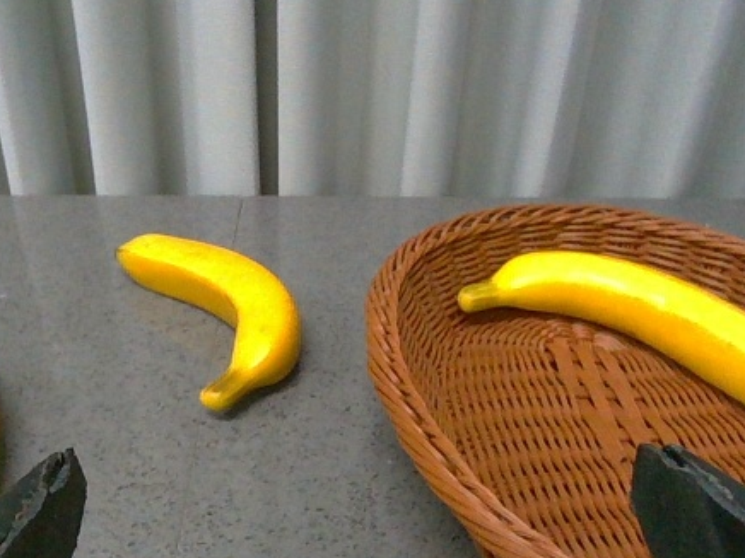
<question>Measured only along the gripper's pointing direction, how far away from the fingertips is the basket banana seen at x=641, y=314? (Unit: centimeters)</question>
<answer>25.1</answer>
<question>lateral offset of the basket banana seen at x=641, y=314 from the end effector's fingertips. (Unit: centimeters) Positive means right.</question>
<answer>+19.1</answer>
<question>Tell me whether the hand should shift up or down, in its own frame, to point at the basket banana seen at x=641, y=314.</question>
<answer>down</answer>
